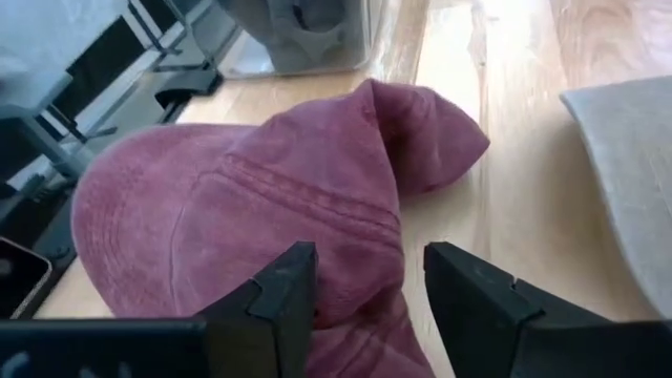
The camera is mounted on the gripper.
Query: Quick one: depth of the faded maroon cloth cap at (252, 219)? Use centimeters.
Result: About 11.7 centimeters.
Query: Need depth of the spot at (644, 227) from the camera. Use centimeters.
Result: 11.6 centimeters.
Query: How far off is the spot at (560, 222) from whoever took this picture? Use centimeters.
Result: Approximately 15.6 centimeters.
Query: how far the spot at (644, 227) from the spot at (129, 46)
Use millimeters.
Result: Just about 2657 millimeters.
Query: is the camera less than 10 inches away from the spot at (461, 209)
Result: Yes
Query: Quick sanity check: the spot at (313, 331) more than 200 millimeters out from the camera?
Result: No
